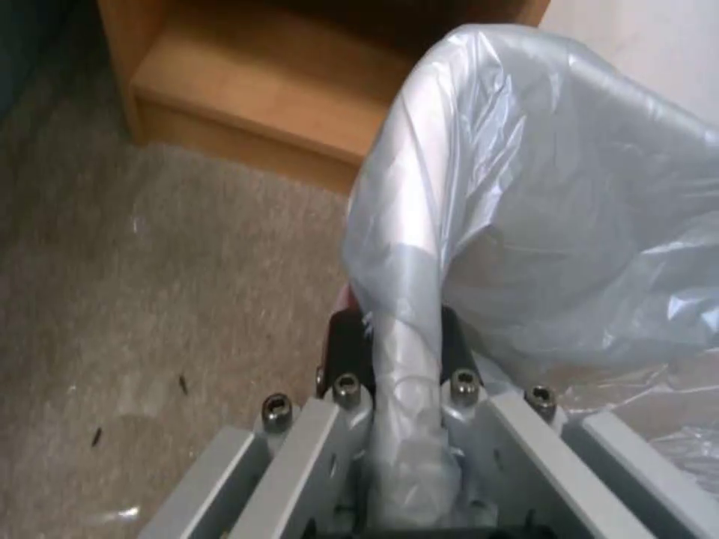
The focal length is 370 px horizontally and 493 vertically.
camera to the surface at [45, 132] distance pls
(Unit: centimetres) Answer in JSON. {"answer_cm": 42.6}
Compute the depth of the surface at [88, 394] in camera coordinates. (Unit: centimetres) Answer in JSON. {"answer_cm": 33.0}
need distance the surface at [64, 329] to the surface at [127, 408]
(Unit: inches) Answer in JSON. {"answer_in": 3.5}
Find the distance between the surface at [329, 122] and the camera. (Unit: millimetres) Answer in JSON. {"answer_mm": 463}
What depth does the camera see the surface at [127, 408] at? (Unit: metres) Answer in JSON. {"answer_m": 0.334}
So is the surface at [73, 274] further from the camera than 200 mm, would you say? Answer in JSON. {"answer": true}
